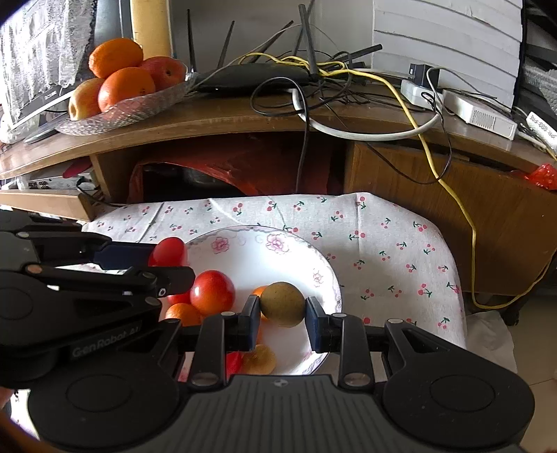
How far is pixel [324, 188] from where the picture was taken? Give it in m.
Approx. 0.431 m.
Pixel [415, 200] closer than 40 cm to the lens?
Yep.
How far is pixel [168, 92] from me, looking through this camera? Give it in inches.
Approx. 10.8 in.
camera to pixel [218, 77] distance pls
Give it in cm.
Approx. 36.0 cm.
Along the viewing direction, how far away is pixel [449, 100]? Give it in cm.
Approx. 34.1 cm.
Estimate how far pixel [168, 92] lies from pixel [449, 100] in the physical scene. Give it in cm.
Approx. 46.0 cm.
